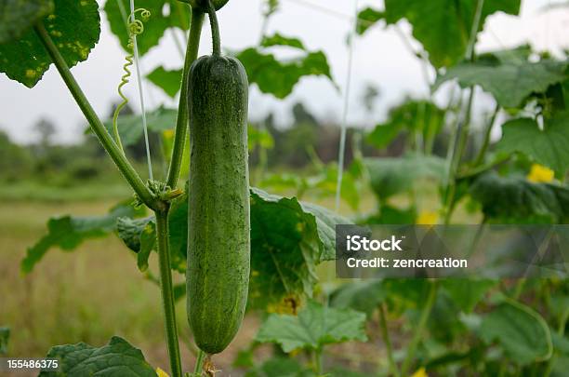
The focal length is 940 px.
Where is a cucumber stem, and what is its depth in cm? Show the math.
Pixel: (95, 120)
Opposite edges: (33, 25), (151, 208)
Apparent size = √((151 − 33)² + (208 − 25)²) = 218 px
Real size ≈ 13.8 cm
Distance = focal length × real size / apparent size = 940 × 13.8 / 218 = 59.5 cm
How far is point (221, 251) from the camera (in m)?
0.59
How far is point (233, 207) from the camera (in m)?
0.60
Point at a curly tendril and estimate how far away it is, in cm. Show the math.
Pixel: (129, 62)
Opposite edges: (120, 148), (140, 8)
Apparent size = √((140 − 120)² + (148 − 8)²) = 141 px
Real size ≈ 10.0 cm
Distance = focal length × real size / apparent size = 940 × 10.0 / 141 = 66.7 cm
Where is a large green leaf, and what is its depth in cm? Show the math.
Pixel: (271, 244)
Opposite edges: (118, 233), (334, 249)
Apparent size = √((334 − 118)² + (249 − 233)²) = 217 px
Real size ≈ 17.0 cm
Distance = focal length × real size / apparent size = 940 × 17.0 / 217 = 73.6 cm
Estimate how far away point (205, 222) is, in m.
0.59
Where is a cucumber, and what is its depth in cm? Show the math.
Pixel: (217, 202)
Opposite edges: (214, 353), (217, 54)
Apparent size = √((217 − 214)² + (353 − 54)²) = 299 px
Real size ≈ 19.0 cm
Distance = focal length × real size / apparent size = 940 × 19.0 / 299 = 59.7 cm
